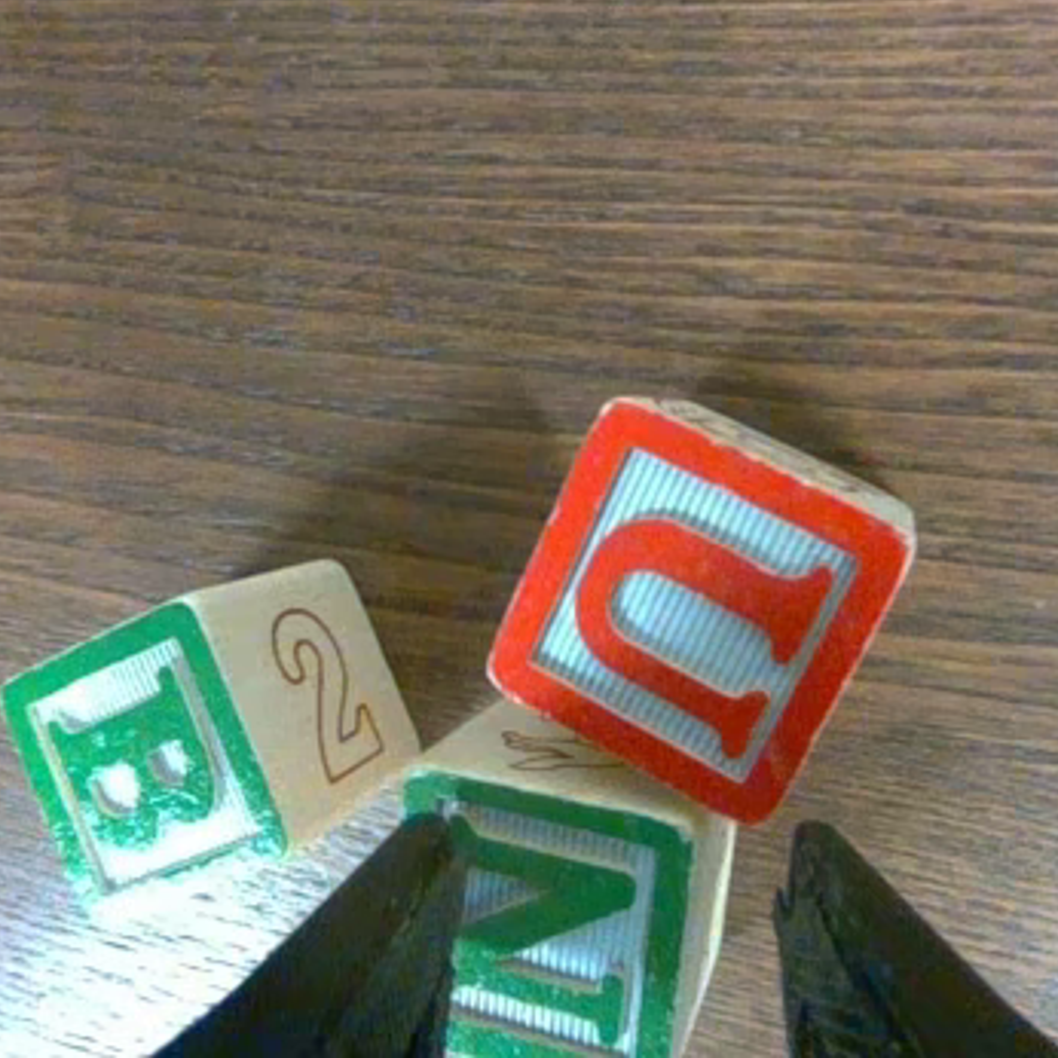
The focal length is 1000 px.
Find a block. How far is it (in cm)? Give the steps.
Location: (723, 558)
Edges: (550, 526), (848, 675)
Apparent span = √((848 − 550)² + (675 − 526)²) = 333 px
Actual span ≈ 2.9 cm
Distance = focal length × actual span ÷ apparent span = 1000 × 2.9 ÷ 333 = 8.7 cm
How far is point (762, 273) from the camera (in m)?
0.114
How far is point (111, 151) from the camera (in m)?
0.136
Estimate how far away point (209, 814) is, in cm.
10.4
